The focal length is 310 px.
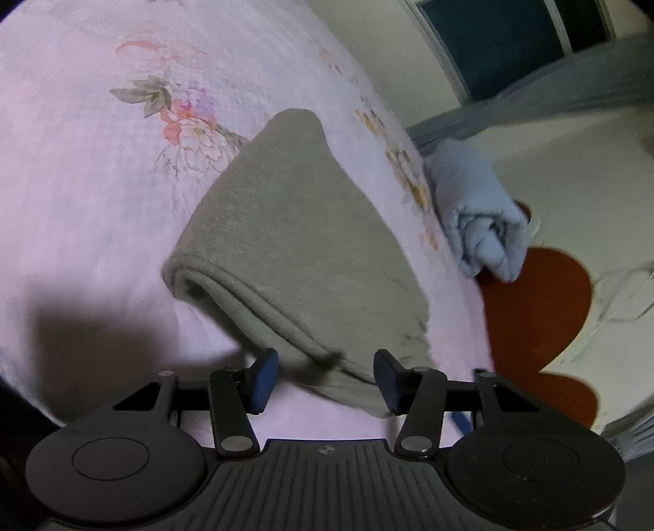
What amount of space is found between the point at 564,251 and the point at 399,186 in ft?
3.510

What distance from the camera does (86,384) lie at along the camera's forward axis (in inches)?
3.88

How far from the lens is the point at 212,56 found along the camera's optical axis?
24.7 cm

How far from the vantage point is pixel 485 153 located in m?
1.834

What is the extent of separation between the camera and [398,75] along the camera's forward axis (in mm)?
1490

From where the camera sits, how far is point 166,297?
0.151 m

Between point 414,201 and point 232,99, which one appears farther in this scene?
point 414,201

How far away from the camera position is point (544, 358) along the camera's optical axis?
100.6 cm

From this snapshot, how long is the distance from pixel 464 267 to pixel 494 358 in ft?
1.383

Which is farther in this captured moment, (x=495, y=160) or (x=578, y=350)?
(x=495, y=160)

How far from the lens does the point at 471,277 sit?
1.337m

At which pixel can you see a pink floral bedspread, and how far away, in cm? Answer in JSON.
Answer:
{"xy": [82, 172], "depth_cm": 11.5}

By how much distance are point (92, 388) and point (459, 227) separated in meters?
1.217

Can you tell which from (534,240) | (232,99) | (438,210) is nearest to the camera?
(232,99)

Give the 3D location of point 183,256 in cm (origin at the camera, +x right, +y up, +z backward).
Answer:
(-7.2, 1.4, -14.2)

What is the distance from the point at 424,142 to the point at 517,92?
29.27 inches

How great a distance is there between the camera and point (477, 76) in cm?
147.1

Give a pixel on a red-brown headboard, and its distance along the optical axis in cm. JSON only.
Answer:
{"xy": [540, 302], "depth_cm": 113.2}

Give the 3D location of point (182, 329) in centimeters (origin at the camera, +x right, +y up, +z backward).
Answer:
(-8.0, -2.5, -15.5)
